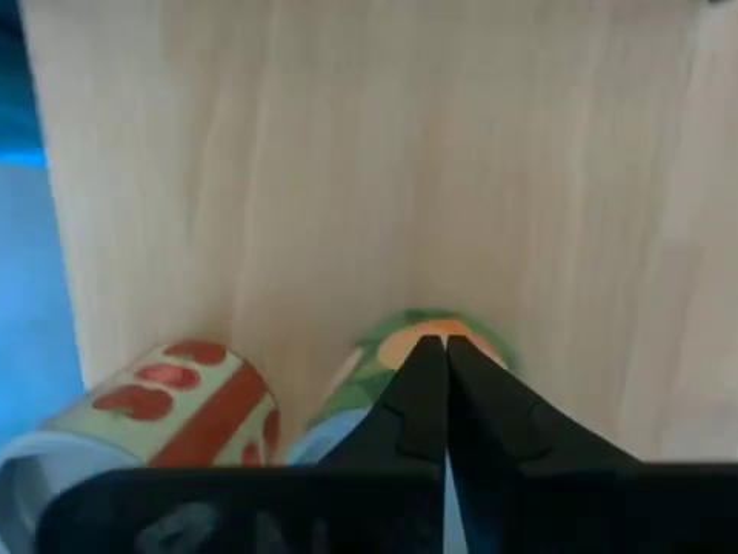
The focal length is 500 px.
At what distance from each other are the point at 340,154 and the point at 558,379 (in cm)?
10.0

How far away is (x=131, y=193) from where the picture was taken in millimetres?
174

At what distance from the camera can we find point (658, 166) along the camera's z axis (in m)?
0.132

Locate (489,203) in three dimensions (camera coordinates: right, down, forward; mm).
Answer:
(36, -22, 146)

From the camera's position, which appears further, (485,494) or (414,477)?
(485,494)

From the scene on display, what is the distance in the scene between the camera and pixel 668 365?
294mm

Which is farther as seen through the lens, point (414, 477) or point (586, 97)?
point (586, 97)

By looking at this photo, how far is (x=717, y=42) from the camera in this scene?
23.8 cm

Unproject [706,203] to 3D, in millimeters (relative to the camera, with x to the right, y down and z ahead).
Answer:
(186, -40, 261)

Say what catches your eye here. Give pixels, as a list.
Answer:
- green can [403, 353]

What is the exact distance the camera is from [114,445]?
5.32 inches

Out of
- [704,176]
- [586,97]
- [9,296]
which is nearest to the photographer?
[586,97]

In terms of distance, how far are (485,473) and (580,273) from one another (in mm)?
91

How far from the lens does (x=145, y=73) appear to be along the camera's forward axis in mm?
160

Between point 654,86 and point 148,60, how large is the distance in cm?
14.8

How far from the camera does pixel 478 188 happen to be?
14.6cm

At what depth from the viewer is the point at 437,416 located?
69mm

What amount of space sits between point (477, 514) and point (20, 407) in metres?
1.811
